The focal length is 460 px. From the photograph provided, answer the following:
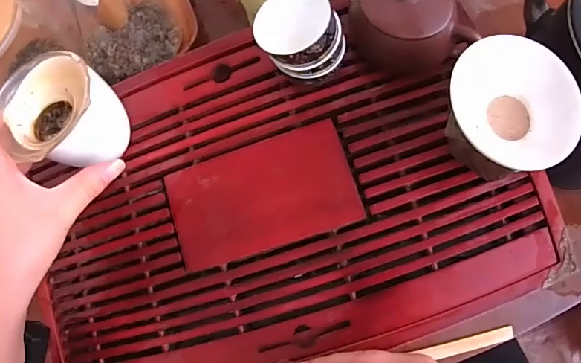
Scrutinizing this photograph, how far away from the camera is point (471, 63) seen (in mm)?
245

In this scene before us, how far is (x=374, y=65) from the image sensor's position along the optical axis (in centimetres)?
34.4

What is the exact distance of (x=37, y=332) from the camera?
29.6 cm

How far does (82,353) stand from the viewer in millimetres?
338

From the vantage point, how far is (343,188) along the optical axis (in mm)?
335

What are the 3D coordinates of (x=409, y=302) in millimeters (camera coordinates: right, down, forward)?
(85, 84, 307)

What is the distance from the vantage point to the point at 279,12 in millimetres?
281

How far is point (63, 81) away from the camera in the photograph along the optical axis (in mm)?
293

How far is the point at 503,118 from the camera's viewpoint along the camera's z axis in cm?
26.0

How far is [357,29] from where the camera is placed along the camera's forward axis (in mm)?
331
